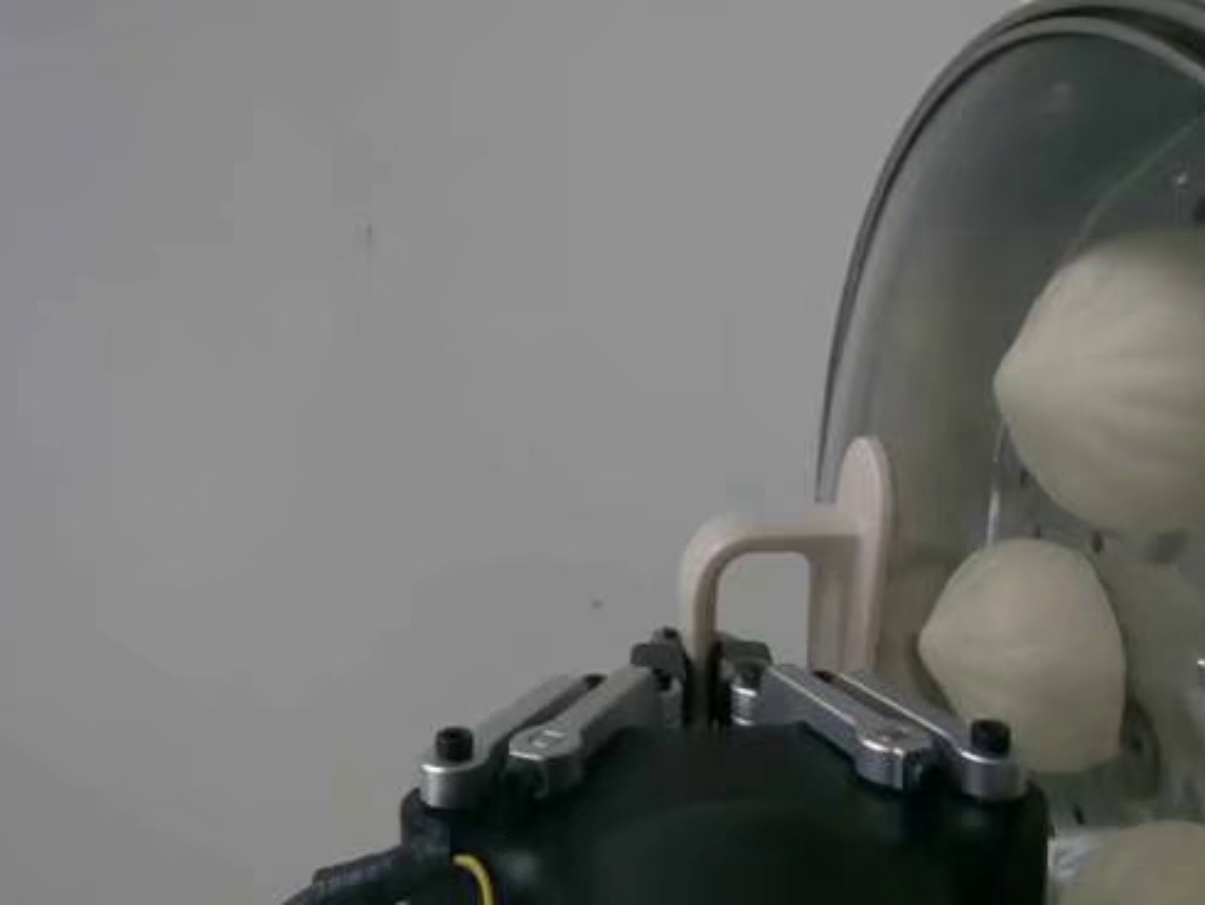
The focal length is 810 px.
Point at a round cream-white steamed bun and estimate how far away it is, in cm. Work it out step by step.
Position in the image: (1147, 372)
Edges: (1120, 239), (1177, 528)
Size in pixels = √((1177 − 1120)² + (528 − 239)²) = 295 px
Physical size ≈ 7.2 cm
Distance from the camera = focal length × physical size / size in pixels = 810 × 7.2 / 295 = 19.8 cm
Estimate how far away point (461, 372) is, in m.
0.501
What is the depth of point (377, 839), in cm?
52.2
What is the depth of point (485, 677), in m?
0.517
